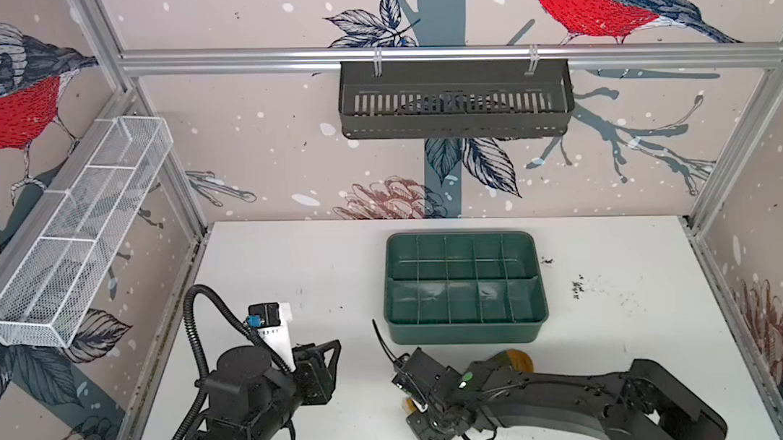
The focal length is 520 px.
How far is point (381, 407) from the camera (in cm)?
93.6
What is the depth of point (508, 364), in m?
0.97
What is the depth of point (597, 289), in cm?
110.6
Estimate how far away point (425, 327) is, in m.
0.98
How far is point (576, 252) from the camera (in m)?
1.18
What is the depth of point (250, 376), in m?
0.55
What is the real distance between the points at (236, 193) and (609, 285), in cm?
85.2
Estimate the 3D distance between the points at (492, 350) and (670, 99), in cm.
60.5
